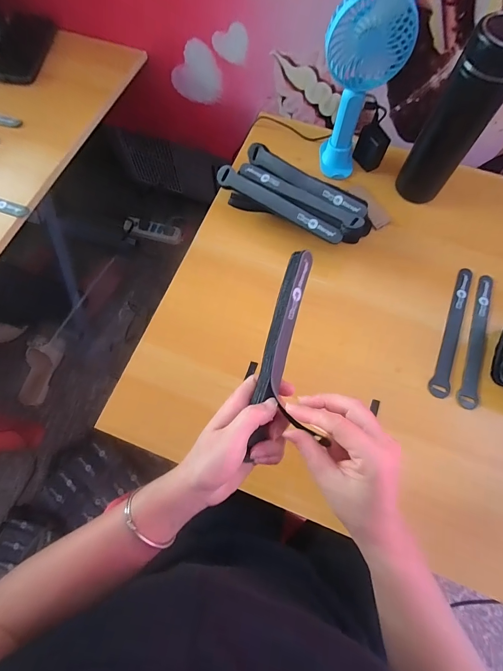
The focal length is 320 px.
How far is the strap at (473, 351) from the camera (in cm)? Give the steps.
Endpoints: (483, 276), (466, 409)
Physical span ≈ 18.0 cm
Span in the image = sqrt((483 - 466)^2 + (409 - 276)^2) = 134 px
Depth = focal length * physical span / span in the image = 320 * 18.0 / 134 = 43.0 cm
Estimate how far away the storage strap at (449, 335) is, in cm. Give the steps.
Endpoints: (462, 269), (437, 398)
Physical span ≈ 17.4 cm
Span in the image = sqrt((462 - 437)^2 + (398 - 269)^2) = 131 px
Depth = focal length * physical span / span in the image = 320 * 17.4 / 131 = 42.5 cm
